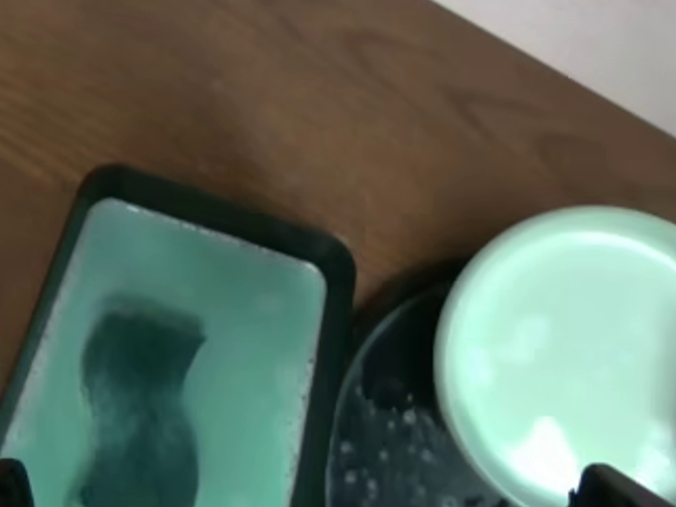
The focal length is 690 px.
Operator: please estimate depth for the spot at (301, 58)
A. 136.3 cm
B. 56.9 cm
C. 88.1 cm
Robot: B.
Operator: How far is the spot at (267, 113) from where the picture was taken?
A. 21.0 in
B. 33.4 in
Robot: A.
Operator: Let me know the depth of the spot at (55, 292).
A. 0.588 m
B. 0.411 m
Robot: B.
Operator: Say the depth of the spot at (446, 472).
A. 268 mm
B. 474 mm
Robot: B.
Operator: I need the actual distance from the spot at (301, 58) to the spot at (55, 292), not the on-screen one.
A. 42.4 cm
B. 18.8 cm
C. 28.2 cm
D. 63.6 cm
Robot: C.
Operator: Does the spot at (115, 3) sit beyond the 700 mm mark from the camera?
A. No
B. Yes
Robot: A.
